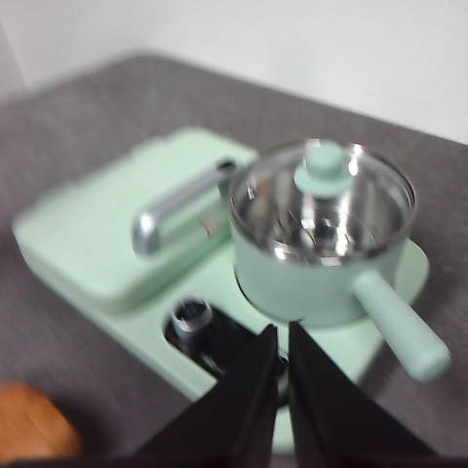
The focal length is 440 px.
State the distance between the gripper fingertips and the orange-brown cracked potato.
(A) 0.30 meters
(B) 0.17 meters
(A)
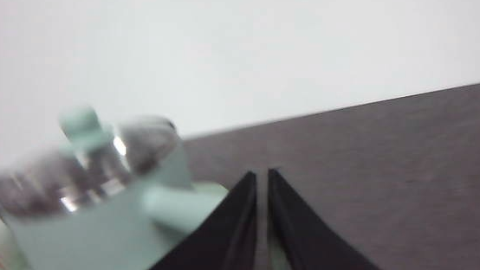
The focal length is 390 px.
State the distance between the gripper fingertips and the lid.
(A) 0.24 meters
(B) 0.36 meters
(A)
